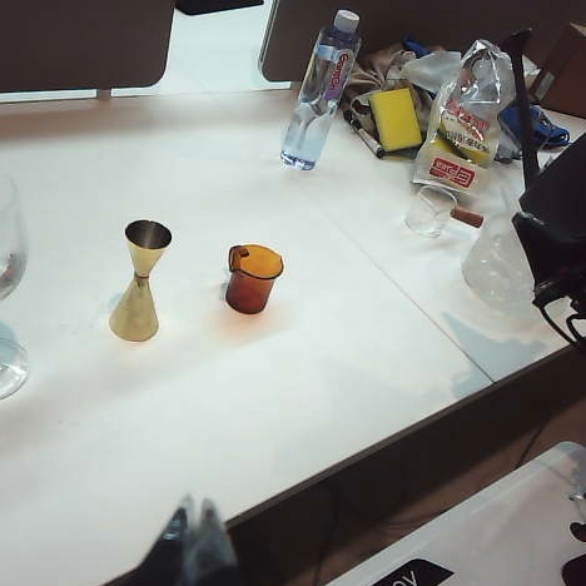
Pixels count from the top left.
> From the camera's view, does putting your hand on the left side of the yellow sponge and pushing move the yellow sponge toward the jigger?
No.
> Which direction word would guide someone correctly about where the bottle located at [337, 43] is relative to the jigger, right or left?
Right.
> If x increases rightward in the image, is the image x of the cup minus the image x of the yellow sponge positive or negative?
Negative.
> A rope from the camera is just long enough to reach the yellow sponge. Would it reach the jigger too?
Yes.
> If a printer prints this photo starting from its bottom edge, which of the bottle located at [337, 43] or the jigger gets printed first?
The jigger.
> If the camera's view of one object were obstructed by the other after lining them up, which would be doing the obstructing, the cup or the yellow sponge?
The cup.
